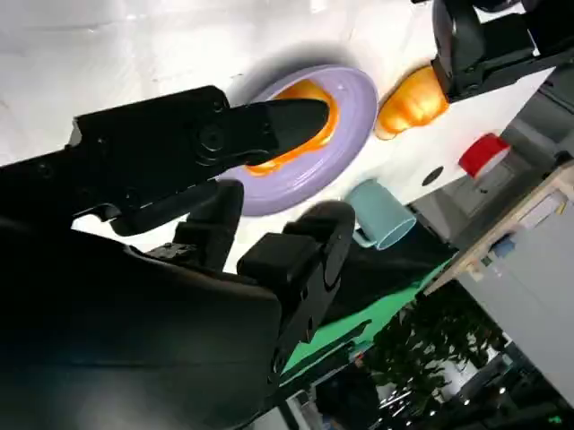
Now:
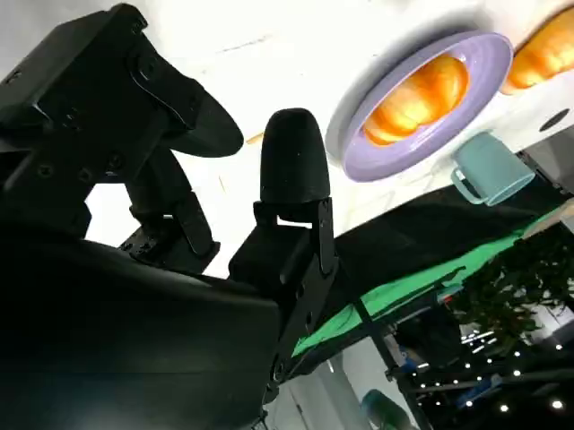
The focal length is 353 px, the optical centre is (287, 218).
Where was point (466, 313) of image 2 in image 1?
[383, 373]
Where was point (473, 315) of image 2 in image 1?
[389, 375]
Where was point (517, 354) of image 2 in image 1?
[432, 413]
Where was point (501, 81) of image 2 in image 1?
[372, 121]
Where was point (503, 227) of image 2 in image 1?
[403, 279]
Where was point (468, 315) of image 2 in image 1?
[384, 375]
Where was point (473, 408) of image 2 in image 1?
out of view
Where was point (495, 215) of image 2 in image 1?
[396, 267]
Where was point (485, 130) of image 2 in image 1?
[371, 177]
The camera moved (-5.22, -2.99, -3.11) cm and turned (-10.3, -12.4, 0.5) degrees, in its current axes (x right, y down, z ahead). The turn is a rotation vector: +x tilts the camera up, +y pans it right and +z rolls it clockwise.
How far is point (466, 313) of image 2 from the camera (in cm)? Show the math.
In image 1: (383, 373)
Lens distortion: small
Without the rotation = (383, 373) rotated by (10.3, 12.4, -0.5) degrees = (464, 310)
Parallax in y = 310 - 313 = -3 px, too small to triangulate
Estimated depth ≈ 401.2 cm
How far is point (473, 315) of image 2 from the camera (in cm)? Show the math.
In image 1: (389, 375)
Lens distortion: small
Without the rotation = (389, 375) rotated by (10.3, 12.4, -0.5) degrees = (470, 313)
Parallax in x = 470 - 473 = -3 px, too small to triangulate
Estimated depth ≈ 398.2 cm
